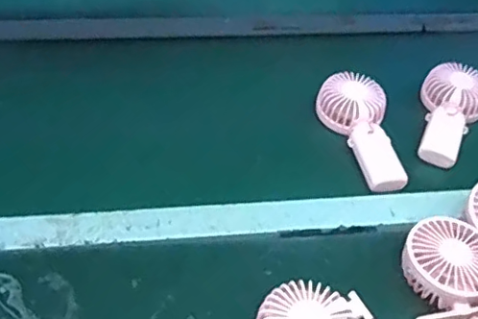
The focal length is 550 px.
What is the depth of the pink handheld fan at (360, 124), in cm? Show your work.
Endpoints: (345, 71), (378, 193)
True span ~ 15.8 cm
Apparent span = sqrt((378 - 345)**2 + (193 - 71)**2) = 126 px
Depth = focal length * true span / apparent span = 550 * 15.8 / 126 = 69.0 cm
